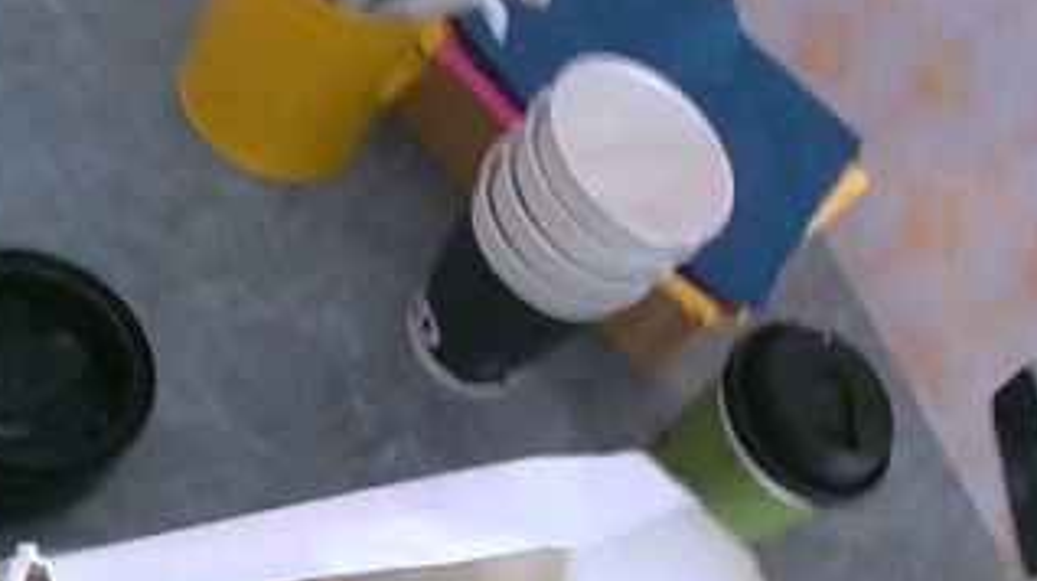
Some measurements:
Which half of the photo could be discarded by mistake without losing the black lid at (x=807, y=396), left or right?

left

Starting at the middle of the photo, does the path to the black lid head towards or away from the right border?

towards

